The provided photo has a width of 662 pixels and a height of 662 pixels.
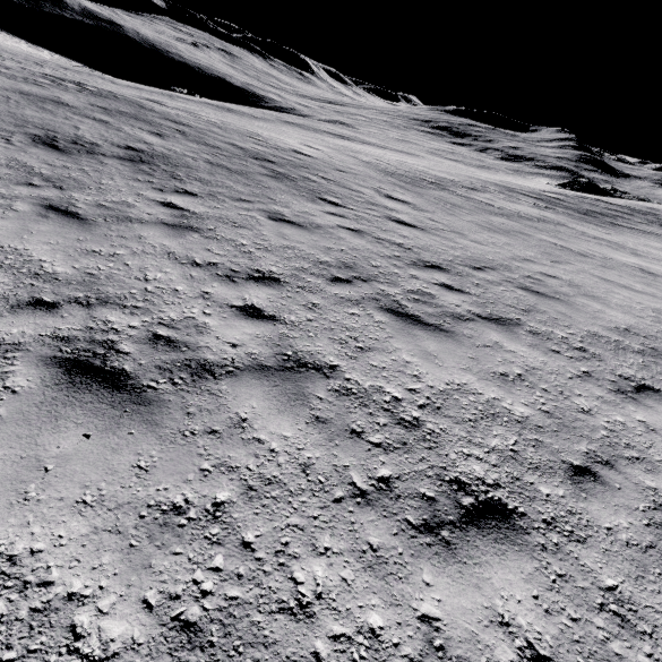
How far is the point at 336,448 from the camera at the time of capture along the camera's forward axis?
3.19 metres

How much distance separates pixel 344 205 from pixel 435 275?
14.9ft

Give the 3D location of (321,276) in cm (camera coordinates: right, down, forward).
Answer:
(-16, -93, 613)

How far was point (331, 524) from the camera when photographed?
2.62 m

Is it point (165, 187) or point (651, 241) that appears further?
point (651, 241)

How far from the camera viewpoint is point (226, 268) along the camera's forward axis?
5.54m

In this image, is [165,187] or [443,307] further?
[165,187]

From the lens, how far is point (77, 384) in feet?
10.1

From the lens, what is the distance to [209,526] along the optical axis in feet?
7.89

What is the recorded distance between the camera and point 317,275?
20.1 feet

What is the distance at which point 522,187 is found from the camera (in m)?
28.3

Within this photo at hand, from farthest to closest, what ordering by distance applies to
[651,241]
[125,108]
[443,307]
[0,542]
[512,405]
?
[651,241] > [125,108] > [443,307] > [512,405] > [0,542]

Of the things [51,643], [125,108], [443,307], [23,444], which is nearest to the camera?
[51,643]

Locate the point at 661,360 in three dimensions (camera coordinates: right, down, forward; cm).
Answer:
(568, 50, 635)

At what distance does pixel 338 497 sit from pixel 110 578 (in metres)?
1.51

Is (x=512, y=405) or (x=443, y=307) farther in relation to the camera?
(x=443, y=307)

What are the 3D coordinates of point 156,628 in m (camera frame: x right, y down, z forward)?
(-0.92, 1.56, 1.93)

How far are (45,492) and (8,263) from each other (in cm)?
338

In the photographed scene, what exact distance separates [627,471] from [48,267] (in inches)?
273

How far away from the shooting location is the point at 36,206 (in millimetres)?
5697

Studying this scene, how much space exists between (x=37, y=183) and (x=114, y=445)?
20.9 feet

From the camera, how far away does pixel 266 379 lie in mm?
3707

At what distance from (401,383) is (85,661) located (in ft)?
10.7
